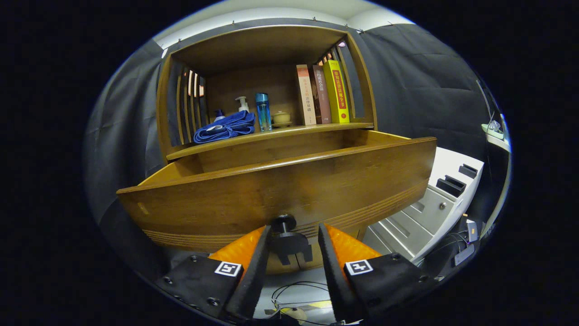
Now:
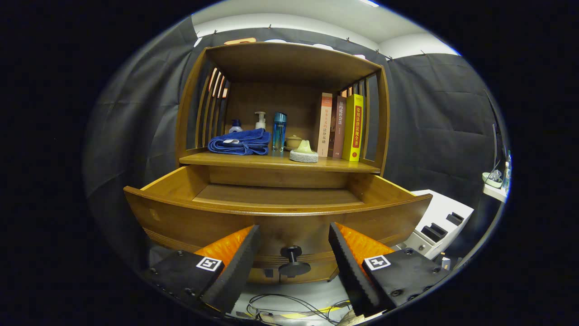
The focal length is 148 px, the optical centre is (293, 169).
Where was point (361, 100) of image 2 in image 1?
[337, 64]
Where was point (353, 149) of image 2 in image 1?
[340, 111]
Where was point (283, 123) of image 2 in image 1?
[265, 102]
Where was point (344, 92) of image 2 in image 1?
[319, 63]
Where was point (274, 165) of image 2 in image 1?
[259, 136]
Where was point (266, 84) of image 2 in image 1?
[239, 71]
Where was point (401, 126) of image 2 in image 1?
[389, 89]
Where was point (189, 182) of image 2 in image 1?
[180, 175]
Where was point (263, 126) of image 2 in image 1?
[246, 109]
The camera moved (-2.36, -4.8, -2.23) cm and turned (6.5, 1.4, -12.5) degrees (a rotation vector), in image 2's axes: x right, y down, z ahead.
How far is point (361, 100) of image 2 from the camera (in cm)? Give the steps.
In image 1: (337, 64)
Lens distortion: too large to triangulate
Estimated depth ≈ 44.6 cm
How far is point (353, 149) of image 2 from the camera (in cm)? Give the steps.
In image 1: (340, 111)
Lens distortion: too large to triangulate
Estimated depth ≈ 48.3 cm
